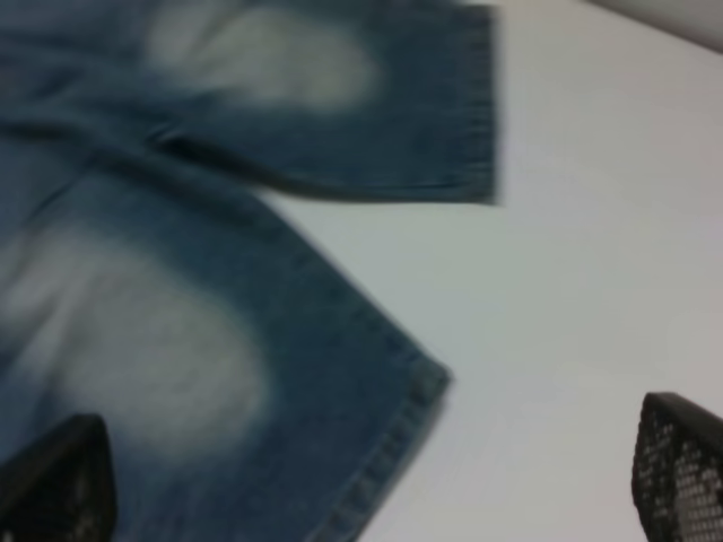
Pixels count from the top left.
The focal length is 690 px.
What's the distance to the spot at pixel <271, 92> from the camera position?

46.8 cm.

Please compare the spot at pixel <137, 115> and the spot at pixel <146, 473> and say which is nearer to the camera.

The spot at pixel <146, 473>.

How far does the spot at pixel <260, 495> sit from the leg hem located at <394, 440>?

7.9 cm.

what's the real distance the spot at pixel <137, 115> to the spot at pixel <336, 507>

26.6 cm.

Estimate the camera's range to the leg hem located at <394, 440>.

39.0 cm.

